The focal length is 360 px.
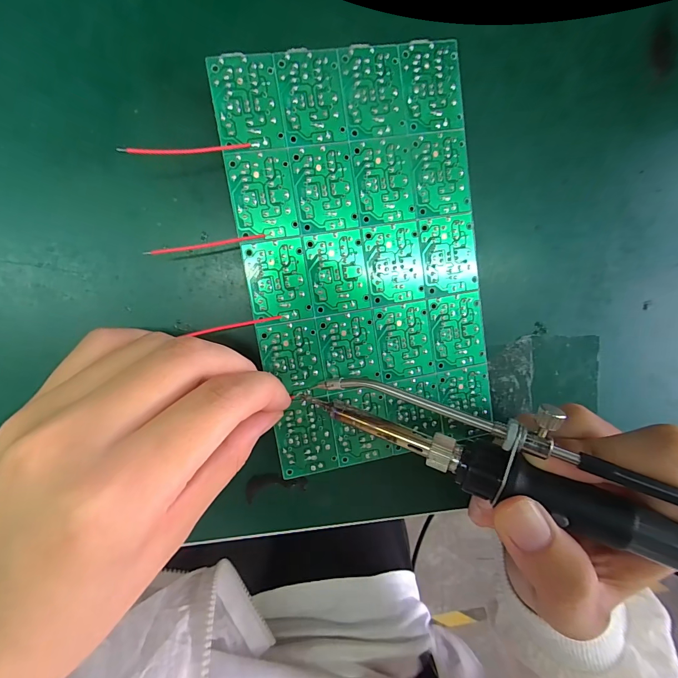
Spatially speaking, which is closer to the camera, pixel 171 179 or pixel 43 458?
pixel 43 458

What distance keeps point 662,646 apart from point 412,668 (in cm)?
22.7

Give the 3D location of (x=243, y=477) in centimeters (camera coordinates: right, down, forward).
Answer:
(-4.6, 6.7, 17.5)

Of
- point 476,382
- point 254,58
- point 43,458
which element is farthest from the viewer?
point 476,382

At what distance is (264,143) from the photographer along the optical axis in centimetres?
14.6

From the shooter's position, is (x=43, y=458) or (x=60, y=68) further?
(x=60, y=68)

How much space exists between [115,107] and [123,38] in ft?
0.089

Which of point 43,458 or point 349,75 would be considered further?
point 349,75

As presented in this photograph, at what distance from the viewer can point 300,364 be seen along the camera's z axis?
0.524 ft

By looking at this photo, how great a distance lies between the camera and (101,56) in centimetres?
14.7

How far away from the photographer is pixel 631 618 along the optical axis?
191mm

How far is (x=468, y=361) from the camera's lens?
170mm

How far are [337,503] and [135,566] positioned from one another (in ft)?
0.329

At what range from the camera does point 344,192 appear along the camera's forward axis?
0.503 feet

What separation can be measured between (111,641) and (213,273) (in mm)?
205

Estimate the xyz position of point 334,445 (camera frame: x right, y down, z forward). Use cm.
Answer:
(-0.2, 4.8, 16.6)

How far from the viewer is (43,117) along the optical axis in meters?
0.145

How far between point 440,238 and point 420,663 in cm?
40.1

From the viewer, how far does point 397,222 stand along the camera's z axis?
0.519 feet

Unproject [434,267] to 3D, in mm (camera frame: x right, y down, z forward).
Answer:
(43, -32, 163)

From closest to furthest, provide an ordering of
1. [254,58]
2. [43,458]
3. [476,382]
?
[43,458], [254,58], [476,382]

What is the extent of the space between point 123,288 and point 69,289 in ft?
0.069

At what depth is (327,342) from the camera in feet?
0.525
